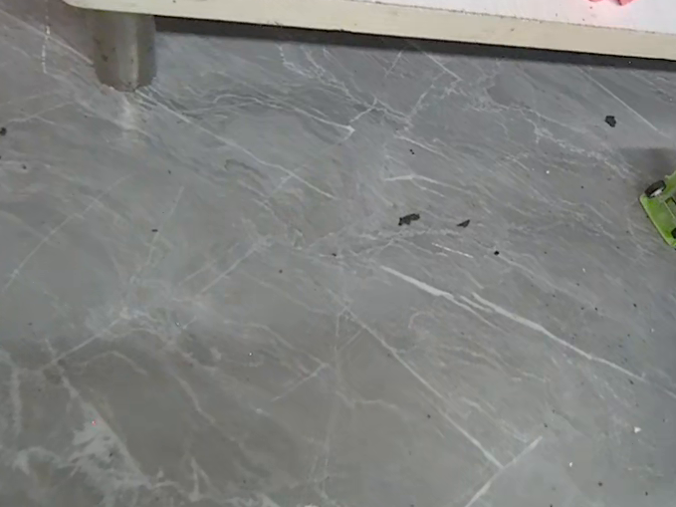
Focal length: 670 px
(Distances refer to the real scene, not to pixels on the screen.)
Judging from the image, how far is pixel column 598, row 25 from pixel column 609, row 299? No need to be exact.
5 inches.

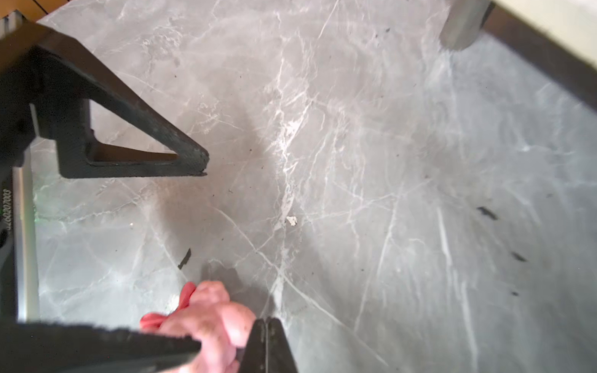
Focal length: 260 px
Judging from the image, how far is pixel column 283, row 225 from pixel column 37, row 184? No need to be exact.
9 inches.

